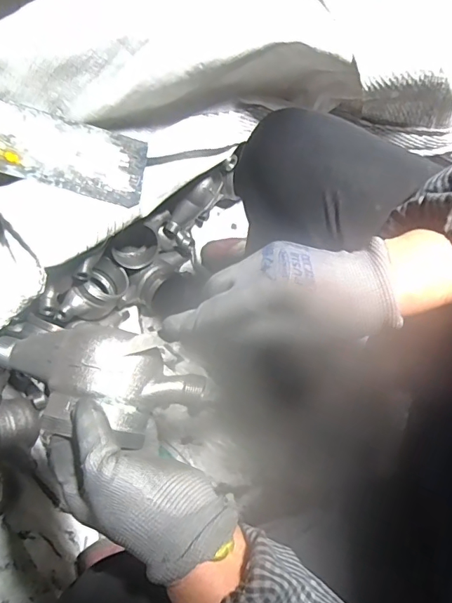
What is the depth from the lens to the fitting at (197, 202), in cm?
76.0
